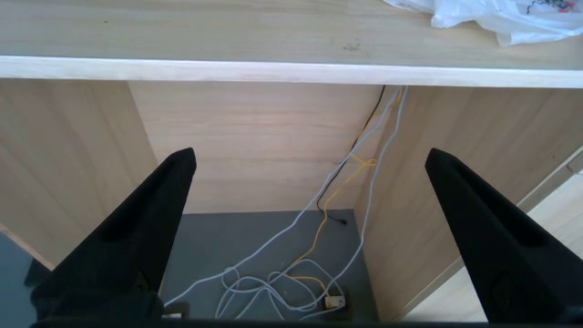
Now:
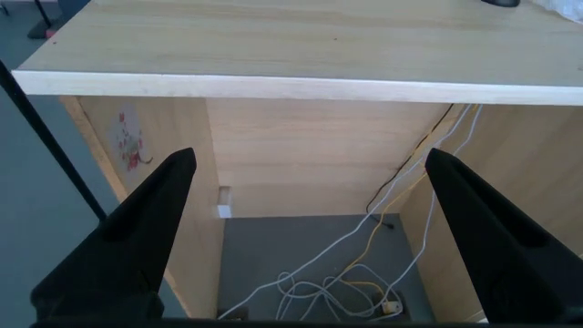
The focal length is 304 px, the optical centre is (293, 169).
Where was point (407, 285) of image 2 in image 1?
[353, 280]
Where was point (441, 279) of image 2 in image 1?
[382, 274]
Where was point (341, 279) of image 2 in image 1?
[286, 274]
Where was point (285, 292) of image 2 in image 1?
[228, 287]
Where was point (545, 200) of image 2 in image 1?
hidden
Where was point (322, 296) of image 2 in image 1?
[265, 291]
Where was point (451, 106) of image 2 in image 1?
[380, 97]
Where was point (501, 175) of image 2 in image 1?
[421, 167]
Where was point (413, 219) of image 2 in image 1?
[362, 214]
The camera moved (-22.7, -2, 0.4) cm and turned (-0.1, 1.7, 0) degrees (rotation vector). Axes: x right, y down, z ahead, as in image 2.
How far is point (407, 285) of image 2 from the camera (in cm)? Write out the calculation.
Match in image 1: (353, 280)
Lens distortion: small
With the camera's turn undone = (353, 280) rotated by (0.1, -1.7, 0) degrees = (344, 279)
Parallax in x = 344 - 407 = -63 px
Pixels from centre = 344 - 293 = 51 px
Depth = (focal length * move right - pixels from centre * move ahead) / parallax = (304 * (-22.7) - 51 * 0.4) / (-63) = (-6900.8 - 20.4) / (-63) = -6921.2 / (-63) = 109.9 cm
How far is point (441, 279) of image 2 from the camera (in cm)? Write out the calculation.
Match in image 1: (382, 274)
Lens distortion: small
With the camera's turn undone = (382, 274) rotated by (0.1, -1.7, 0) degrees = (372, 273)
Parallax in x = 372 - 441 = -69 px
Pixels from centre = 372 - 293 = 79 px
Depth = (focal length * move right - pixels from centre * move ahead) / parallax = (304 * (-22.7) - 79 * 0.4) / (-69) = (-6900.8 - 31.6) / (-69) = -6932.4 / (-69) = 100.5 cm
